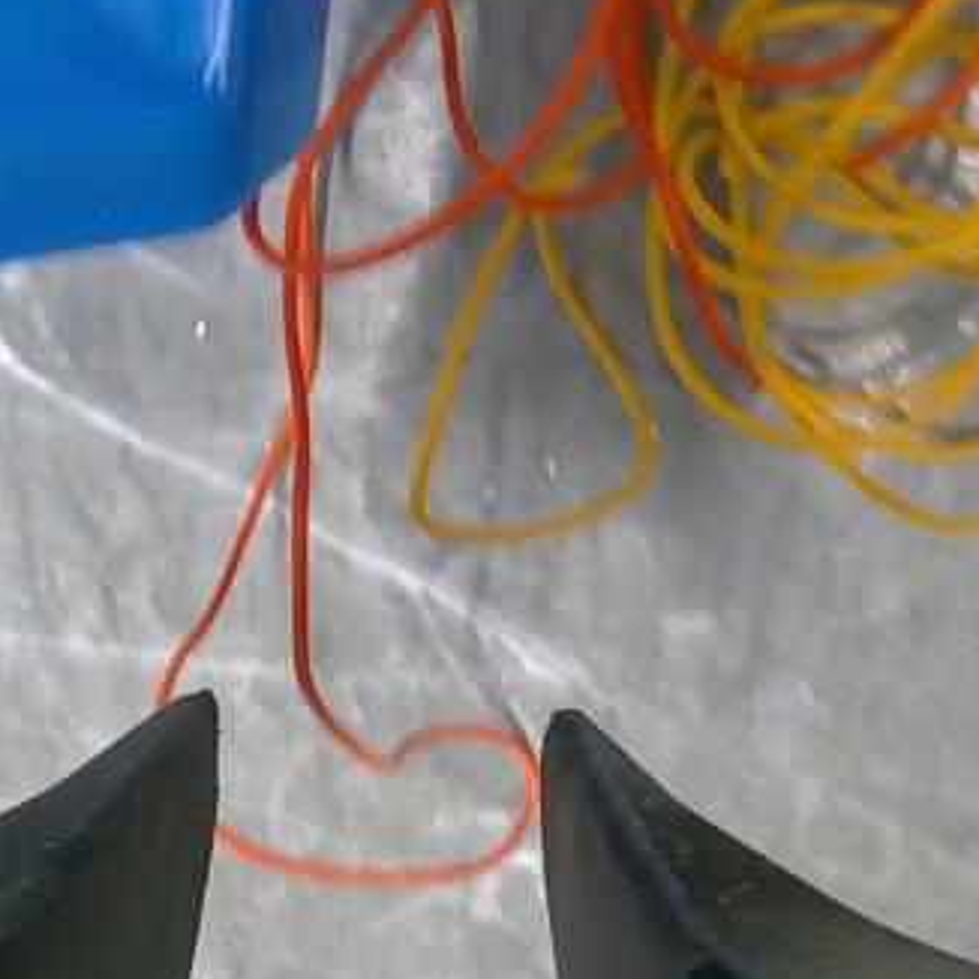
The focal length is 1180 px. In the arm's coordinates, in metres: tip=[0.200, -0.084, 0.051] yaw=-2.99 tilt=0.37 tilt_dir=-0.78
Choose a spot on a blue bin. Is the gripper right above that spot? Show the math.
Blue bin: at (25, 82)
Spot straight below the gripper: (461, 540)
Offset right in the image ≈ -0.021 m
Offset up in the image ≈ 0.079 m
Image right, in the arm's axes = (cos(yaw), sin(yaw)) = (cos(-2.99), sin(-2.99)) = (-0.989, -0.151)
Image up, in the arm's axes = (-sin(yaw), cos(yaw)) = (0.151, -0.989)
Move = offset right · image right + offset up · image up = -0.021 · (-0.989, -0.151) + 0.079 · (0.151, -0.989) = (0.033, -0.075) m
Target = tip + move = (0.200, -0.084) + (0.033, -0.075) = (0.233, -0.159) m
Distance to move = √(0.033² + (-0.075)²) = 0.082 m
Lined up (within 0.02 m)? 0.082 ≥ 0.02, so no
